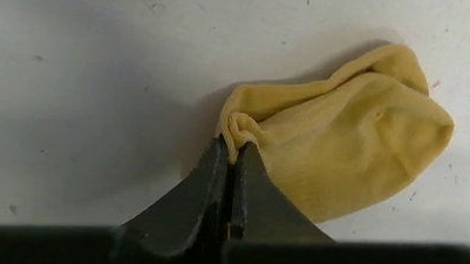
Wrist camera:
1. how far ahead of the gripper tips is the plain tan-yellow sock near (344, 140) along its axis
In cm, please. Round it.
3 cm.
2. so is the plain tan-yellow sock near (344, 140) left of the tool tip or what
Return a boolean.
False
